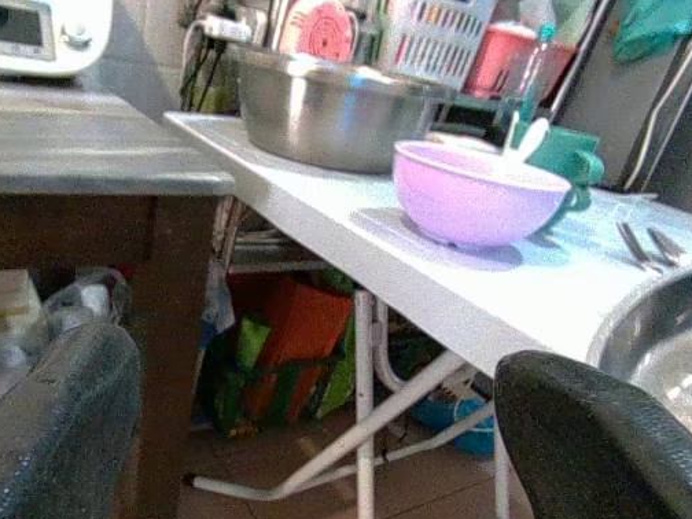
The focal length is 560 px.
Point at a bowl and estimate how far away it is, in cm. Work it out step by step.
Location: (473, 198)
Endpoints: (395, 183), (552, 215)
Span in the image = √((552 - 395)² + (215 - 183)²) = 160 px
Actual span ≈ 12.7 cm
Depth = focal length · actual span / span in the image = 560 · 12.7 / 160 = 44.5 cm
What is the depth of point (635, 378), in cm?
23.2
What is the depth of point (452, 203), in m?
0.428
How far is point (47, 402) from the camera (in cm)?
7.1
